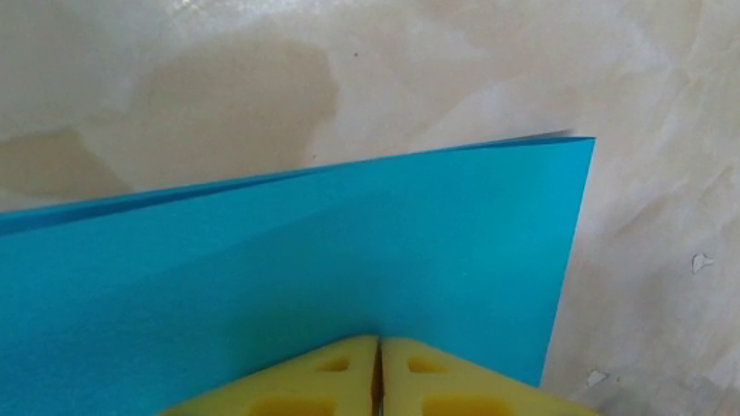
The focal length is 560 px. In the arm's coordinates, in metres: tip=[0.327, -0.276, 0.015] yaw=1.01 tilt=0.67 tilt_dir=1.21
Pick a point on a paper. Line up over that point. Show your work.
Paper: at (96, 321)
Where the gripper would land: (375, 361)
Gap right in the image: about -0.040 m
Gap up in the image: about 0.024 m
Image right, in the arm's axes = (cos(yaw), sin(yaw)) = (cos(1.01), sin(1.01)) = (0.532, 0.847)
Image up, in the arm's axes = (-sin(yaw), cos(yaw)) = (-0.847, 0.532)
Move = gap right * image right + gap up * image up = -0.040 * (0.532, 0.847) + 0.024 * (-0.847, 0.532) = (-0.042, -0.021) m
New position = tip + move = (0.327, -0.276) + (-0.042, -0.021) = (0.285, -0.297) m
Distance to move = sqrt((-0.042)^2 + (-0.021)^2) = 0.047 m
Lined up to begin with (within 0.02 m)? 0.047 >= 0.02, so no
